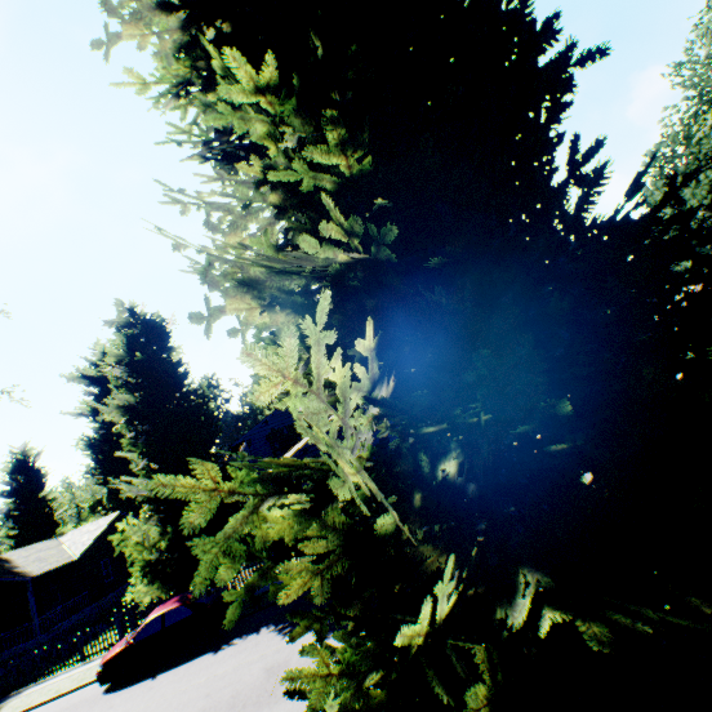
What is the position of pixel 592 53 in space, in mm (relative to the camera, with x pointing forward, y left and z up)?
(3874, -2244, 2881)

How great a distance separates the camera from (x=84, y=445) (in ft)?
142

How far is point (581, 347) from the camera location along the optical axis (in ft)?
11.0

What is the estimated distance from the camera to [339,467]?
2.46 meters

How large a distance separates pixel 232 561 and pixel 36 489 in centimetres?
5226

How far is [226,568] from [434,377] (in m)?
3.25

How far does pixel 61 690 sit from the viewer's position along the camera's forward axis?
53.3 feet

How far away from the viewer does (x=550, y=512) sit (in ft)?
15.3

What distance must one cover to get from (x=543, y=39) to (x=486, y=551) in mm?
4604

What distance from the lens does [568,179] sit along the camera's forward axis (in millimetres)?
4314

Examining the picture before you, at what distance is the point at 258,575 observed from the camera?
4714 mm

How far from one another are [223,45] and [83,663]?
25.0 m

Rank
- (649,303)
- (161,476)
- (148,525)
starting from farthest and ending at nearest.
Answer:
(148,525)
(649,303)
(161,476)

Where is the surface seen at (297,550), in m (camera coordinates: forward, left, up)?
(4.84, 0.68, -2.21)

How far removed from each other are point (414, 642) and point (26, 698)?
77.7 feet

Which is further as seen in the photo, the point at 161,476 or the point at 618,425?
the point at 161,476

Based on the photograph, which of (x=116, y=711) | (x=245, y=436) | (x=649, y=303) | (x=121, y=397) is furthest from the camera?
(x=245, y=436)

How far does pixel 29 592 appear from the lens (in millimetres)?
25063

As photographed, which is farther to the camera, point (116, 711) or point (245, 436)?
point (245, 436)

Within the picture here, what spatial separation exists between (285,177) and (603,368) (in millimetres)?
3167

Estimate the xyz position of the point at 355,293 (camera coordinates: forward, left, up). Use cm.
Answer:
(393, 1, 61)

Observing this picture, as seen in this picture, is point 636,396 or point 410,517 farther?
point 410,517

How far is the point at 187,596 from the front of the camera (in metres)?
15.9
